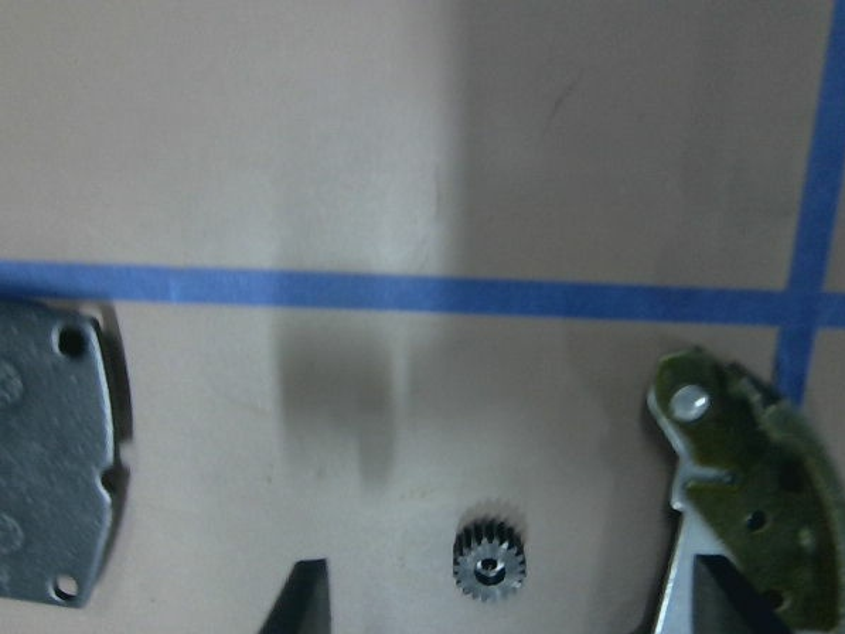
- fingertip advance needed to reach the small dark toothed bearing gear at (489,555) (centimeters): 4.5
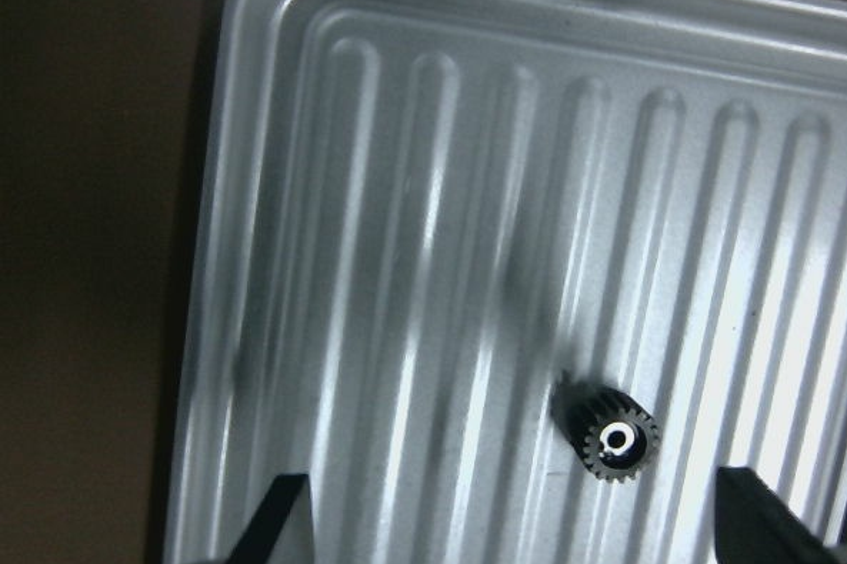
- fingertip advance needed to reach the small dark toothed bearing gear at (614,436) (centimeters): 1.5
